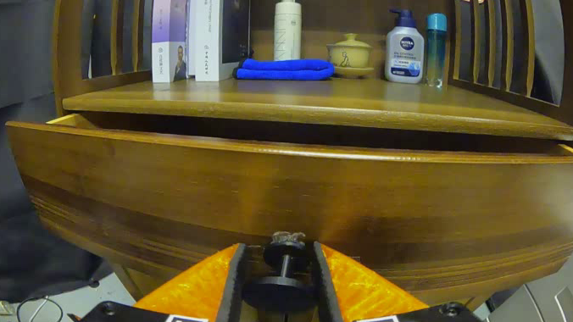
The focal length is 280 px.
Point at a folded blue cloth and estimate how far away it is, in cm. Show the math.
Location: (285, 69)
Edges: (236, 69), (333, 70)
Size in pixels = √((333 - 236)² + (70 - 69)²) = 97 px
Physical size ≈ 13.4 cm
Distance from the camera = focal length × physical size / size in pixels = 280 × 13.4 / 97 = 38.7 cm
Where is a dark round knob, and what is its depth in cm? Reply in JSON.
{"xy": [280, 285], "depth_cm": 10.2}
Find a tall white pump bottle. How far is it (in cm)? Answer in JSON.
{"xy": [287, 22], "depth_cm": 39.9}
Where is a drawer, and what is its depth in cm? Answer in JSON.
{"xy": [313, 196], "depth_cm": 12.5}
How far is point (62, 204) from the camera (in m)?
0.165
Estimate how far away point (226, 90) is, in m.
0.268
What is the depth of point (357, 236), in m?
0.130
